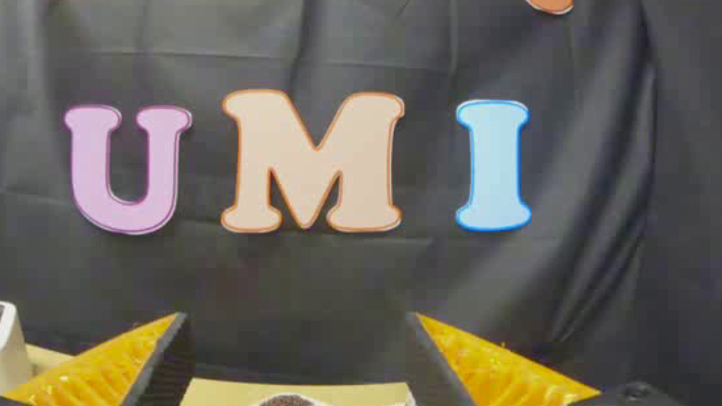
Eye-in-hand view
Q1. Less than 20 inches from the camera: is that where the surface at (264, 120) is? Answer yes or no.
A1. no

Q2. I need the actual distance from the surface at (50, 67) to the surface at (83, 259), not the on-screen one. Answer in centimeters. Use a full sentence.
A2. Taking depth into account, the surface at (50, 67) and the surface at (83, 259) are 52.9 centimeters apart.

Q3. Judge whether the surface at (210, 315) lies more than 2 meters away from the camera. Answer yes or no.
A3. no

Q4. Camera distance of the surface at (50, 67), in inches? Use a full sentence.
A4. The distance from the camera to the surface at (50, 67) is 30.6 inches.

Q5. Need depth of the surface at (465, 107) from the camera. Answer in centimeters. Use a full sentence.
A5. The estimated depth of the surface at (465, 107) from the camera is 87.2 centimeters.

